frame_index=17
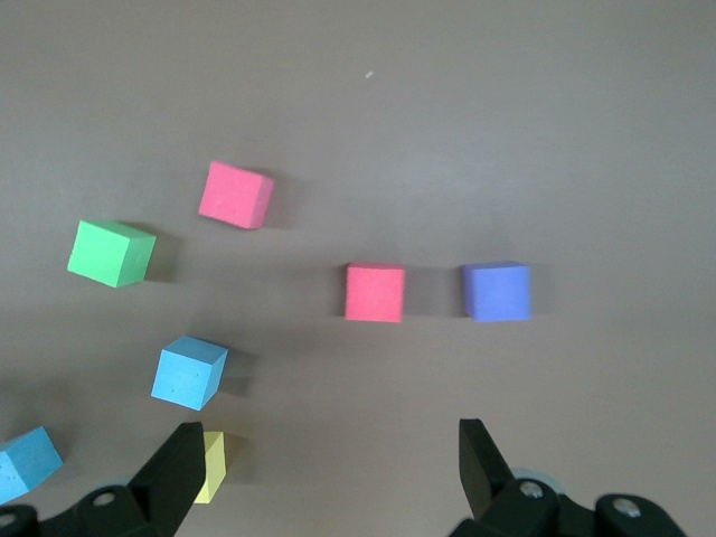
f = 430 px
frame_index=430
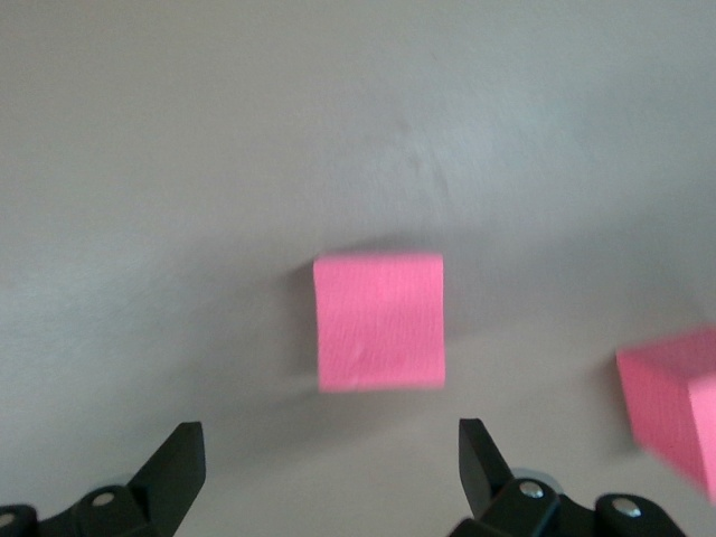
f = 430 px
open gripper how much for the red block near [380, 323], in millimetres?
about 58 mm
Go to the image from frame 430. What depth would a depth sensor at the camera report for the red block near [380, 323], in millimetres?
about 199 mm
